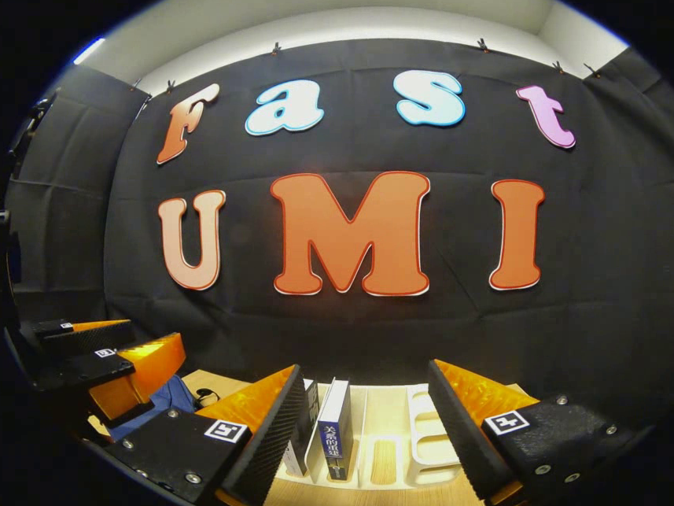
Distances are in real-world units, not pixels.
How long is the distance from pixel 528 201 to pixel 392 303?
1.418 feet

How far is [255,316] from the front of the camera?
61.5 cm

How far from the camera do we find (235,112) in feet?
1.935

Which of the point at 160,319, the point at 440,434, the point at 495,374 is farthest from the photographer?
the point at 160,319

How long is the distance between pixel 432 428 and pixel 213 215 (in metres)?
0.711

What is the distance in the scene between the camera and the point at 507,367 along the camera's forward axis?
511 mm

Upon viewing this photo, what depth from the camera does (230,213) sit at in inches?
23.11

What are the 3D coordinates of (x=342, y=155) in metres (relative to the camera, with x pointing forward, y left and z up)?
(0.533, -0.009, 0.252)

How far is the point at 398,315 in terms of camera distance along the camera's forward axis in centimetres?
54.0

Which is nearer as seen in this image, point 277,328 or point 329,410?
point 329,410

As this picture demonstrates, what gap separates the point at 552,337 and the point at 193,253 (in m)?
1.048

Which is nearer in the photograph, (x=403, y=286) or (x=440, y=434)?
(x=440, y=434)

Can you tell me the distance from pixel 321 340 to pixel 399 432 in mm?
324

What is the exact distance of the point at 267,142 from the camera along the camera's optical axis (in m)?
0.568

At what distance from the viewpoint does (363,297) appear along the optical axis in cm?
54.8

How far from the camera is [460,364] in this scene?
0.537m

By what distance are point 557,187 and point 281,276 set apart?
2.447 feet

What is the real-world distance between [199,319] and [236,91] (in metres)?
0.814

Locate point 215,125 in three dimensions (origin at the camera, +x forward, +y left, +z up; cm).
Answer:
(59.6, 37.0, 42.9)

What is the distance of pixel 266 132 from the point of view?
57.3 centimetres

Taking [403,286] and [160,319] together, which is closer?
[403,286]

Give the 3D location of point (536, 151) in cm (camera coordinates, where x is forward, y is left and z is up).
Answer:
(44.0, -50.6, 30.2)

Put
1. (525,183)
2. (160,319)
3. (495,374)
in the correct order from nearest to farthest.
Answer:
1. (525,183)
2. (495,374)
3. (160,319)
